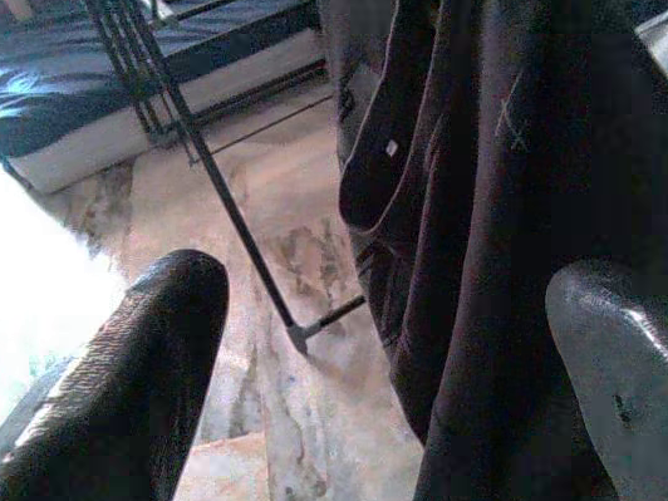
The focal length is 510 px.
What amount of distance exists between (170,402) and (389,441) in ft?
2.54

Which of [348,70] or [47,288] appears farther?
[47,288]

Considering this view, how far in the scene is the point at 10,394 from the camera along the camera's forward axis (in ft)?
3.10

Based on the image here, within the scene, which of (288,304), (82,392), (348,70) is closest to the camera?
(82,392)

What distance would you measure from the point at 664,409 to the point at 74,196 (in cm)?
142.4

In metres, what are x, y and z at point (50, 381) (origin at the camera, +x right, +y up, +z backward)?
(-0.033, -0.015, -0.061)

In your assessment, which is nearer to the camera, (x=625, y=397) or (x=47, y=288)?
(x=625, y=397)

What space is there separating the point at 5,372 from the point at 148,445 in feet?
3.62

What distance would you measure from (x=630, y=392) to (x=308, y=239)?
41.55 inches

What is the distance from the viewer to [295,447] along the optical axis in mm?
802

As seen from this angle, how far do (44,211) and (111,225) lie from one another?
8.17 inches

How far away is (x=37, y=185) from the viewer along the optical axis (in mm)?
1286

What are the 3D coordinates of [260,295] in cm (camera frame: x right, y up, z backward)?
(-14.1, -8.7, -100.6)

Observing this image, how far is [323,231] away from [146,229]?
40.7cm

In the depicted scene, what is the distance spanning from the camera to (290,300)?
3.357ft

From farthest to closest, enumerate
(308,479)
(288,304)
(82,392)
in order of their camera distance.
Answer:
(288,304) → (308,479) → (82,392)

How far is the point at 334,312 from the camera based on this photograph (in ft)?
3.06

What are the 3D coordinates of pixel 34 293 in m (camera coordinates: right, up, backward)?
(-0.627, -0.090, -1.104)

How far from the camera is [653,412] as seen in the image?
0.07 meters

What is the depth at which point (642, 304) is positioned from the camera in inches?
2.84

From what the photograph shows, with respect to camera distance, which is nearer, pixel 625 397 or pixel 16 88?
pixel 625 397

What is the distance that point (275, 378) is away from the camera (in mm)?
887

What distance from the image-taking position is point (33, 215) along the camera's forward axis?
4.193 ft
